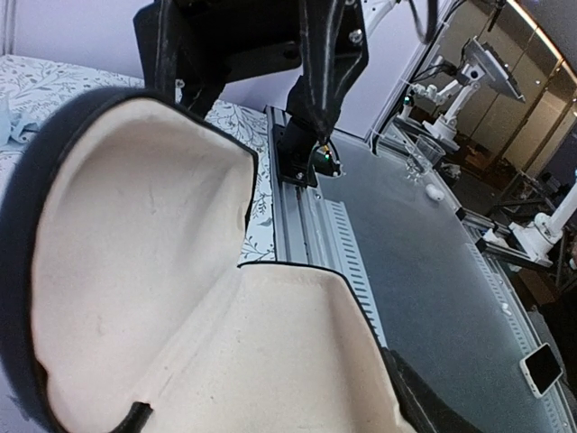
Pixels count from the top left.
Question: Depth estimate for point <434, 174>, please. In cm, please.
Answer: The camera is 87.3 cm from point <434, 174>.

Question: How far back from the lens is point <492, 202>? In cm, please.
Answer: I'd say 322.6 cm.

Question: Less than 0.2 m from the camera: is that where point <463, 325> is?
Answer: No

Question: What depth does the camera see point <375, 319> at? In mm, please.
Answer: About 343 mm from the camera.

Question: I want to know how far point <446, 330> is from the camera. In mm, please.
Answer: About 374 mm.

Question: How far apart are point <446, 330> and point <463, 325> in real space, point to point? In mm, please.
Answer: Roughly 51 mm.

